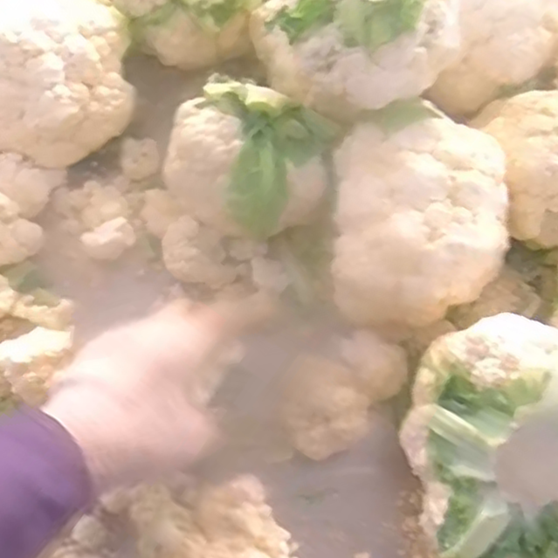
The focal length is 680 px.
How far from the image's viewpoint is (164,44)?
57.4cm

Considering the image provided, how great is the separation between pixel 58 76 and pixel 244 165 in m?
0.171

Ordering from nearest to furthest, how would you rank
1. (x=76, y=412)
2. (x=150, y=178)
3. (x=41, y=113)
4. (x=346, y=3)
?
(x=76, y=412), (x=346, y=3), (x=41, y=113), (x=150, y=178)

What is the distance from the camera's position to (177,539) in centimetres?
46.9

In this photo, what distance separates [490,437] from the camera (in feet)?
1.406

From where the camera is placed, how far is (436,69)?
48.1 cm

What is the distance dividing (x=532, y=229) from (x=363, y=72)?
18.9 centimetres

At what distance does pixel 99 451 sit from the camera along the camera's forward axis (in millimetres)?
396

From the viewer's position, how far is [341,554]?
1.659 ft

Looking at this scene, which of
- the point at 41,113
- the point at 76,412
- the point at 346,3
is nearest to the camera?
the point at 76,412

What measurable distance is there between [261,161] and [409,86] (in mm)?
118

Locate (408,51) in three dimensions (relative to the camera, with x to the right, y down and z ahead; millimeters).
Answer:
(88, -154, 454)

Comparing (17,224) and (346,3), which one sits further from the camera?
(17,224)

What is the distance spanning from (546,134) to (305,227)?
0.662 feet

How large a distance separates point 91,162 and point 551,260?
1.352 feet

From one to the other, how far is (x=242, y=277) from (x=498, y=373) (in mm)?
227

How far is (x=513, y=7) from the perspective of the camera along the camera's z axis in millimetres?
572

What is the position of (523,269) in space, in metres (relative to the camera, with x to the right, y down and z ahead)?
(0.207, -0.008, 0.576)

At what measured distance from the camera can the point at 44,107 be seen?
52.6cm

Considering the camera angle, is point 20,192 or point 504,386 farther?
point 20,192

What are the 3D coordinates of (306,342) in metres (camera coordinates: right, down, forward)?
(0.022, 0.051, 0.547)

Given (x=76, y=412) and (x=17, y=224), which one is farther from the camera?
(x=17, y=224)

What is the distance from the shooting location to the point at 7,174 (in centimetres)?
54.9
